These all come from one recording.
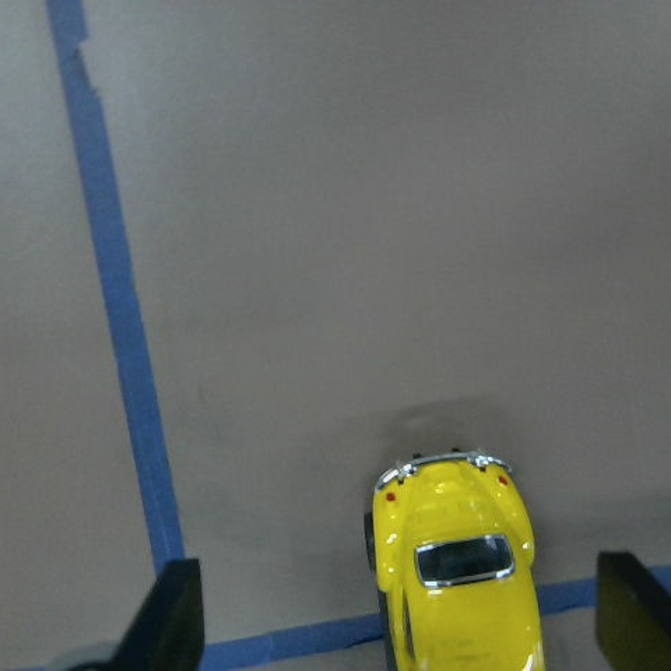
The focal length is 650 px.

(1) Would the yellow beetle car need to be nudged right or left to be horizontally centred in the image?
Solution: left
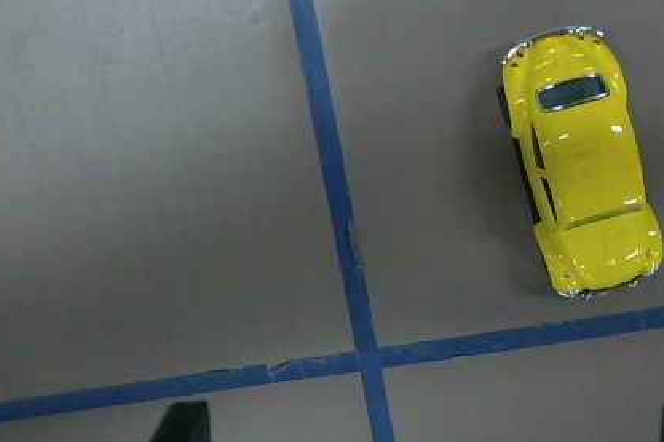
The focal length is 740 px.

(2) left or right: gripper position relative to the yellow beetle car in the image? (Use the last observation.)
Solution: left
